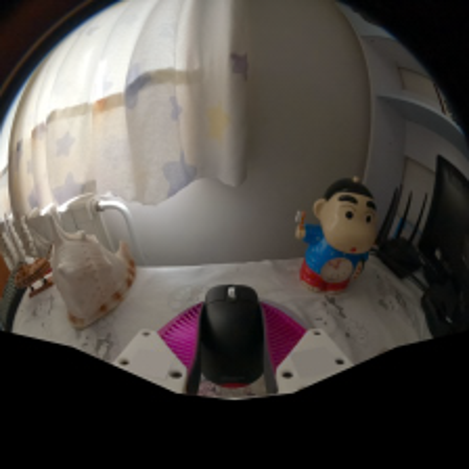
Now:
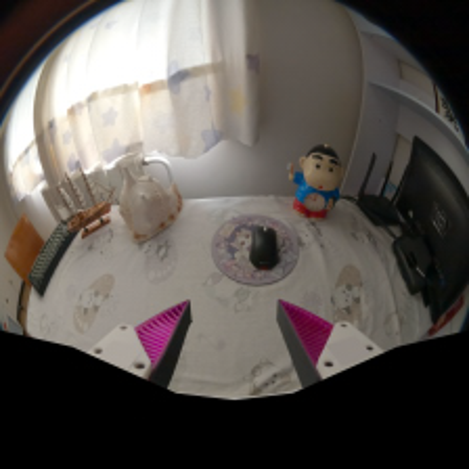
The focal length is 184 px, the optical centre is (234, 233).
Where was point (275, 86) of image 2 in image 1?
[267, 103]
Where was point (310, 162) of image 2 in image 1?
[335, 208]
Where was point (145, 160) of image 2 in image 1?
[99, 204]
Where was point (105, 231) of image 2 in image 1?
[47, 297]
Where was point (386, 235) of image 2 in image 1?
[414, 289]
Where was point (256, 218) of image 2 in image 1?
hidden
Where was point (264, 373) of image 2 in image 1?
out of view
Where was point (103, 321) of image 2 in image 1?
out of view
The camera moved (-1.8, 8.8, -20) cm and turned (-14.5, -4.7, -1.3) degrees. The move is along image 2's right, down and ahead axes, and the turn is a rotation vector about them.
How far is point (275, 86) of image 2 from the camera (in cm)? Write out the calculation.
Same point in image 1: (267, 103)
Lens distortion: too large to triangulate
Depth ~ 50.6 cm
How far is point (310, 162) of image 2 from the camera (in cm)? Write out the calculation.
Same point in image 1: (335, 208)
Lens distortion: too large to triangulate
Depth ~ 42.1 cm
